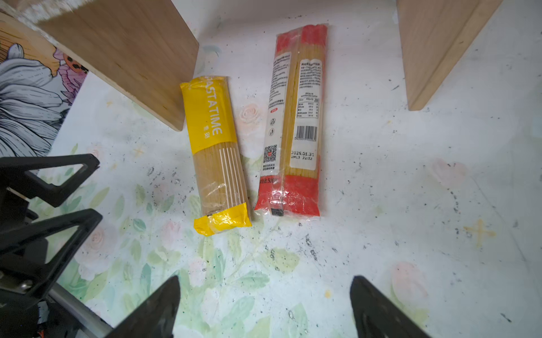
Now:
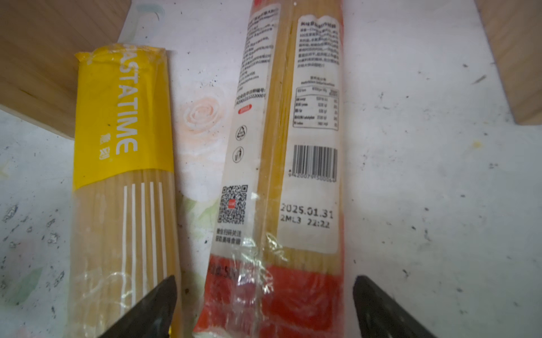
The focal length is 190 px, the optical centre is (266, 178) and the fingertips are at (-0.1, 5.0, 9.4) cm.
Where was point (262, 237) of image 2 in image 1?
[283, 165]
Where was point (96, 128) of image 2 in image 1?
[200, 123]
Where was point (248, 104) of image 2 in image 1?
[275, 108]
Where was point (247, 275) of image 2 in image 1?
[277, 180]
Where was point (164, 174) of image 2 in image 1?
[235, 144]
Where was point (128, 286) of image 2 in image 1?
[228, 188]
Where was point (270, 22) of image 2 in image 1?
[286, 63]
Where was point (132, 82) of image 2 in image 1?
[213, 98]
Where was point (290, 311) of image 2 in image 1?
[296, 191]
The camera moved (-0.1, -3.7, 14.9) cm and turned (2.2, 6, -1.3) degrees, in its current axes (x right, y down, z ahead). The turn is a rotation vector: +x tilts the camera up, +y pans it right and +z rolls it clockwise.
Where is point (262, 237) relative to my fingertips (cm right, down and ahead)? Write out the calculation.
In image 1: (283, 165)
Lens distortion: small
Corrected for the turn = (283, 165) rotated by (-2.2, -6, 1.3) degrees = (263, 173)
Shift in y = 173 - 237 = -64 px
Pixels from centre = 173 - 178 = -5 px
Depth = (focal length · move down - pixels from centre · move ahead) / shift = (190 · (-3.7) - (-5) · 14.9) / (-64) = (-703 - (-74.5)) / (-64) = -628.5 / (-64) = 9.8 cm
Right of the camera = (x - centre x) · depth / focal length = (262 - 266) · 9.8 / 190 = -0.2 cm
Down from the camera = (y - centre y) · depth / focal length = (237 - 178) · 9.8 / 190 = 3.0 cm
Offset = (right, down, depth) - fingertips = (-0.2, 3.0, 9.8) - (-0.1, 5.0, 9.4) = (-0.1, -2.0, 0.4) cm
If I closed now, would that point be between the fingertips? maybe
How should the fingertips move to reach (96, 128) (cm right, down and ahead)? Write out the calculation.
In image 1: (200, 123)
Lens distortion: small
Corrected for the turn = (200, 123) rotated by (-2.2, -6, 1.3) degrees = (179, 127)
Shift in x = 179 - 96 = 83 px
Pixels from centre = 179 - 266 = -87 px
Depth = (focal length · move right - pixels from centre · move ahead) / shift = (190 · (-0.1) - (-87) · 14.9) / 83 = (-19 - (-1296.3)) / 83 = 1277.3 / 83 = 15.4 cm
Right of the camera ≈ -13.8 cm
Down from the camera ≈ -3.9 cm
Offset = (right, down, depth) - fingertips = (-13.8, -3.9, 15.4) - (-0.1, 5.0, 9.4) = (-13.7, -8.9, 6.0) cm
If I closed now, would that point be between the fingertips? no
